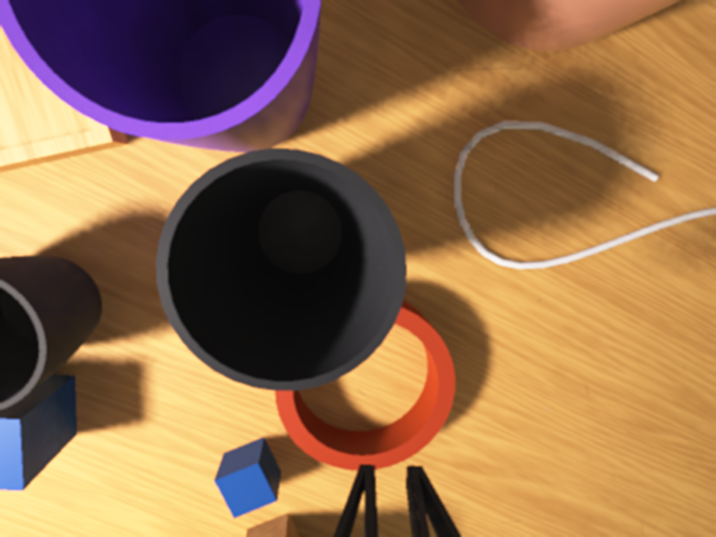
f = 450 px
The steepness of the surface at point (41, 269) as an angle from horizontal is 85°.
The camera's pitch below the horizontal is 78°.
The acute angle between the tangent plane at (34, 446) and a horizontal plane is 90°.
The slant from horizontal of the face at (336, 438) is 90°.
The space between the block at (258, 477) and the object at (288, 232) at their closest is 9.3 cm.
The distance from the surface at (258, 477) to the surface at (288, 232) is 13.0 cm.
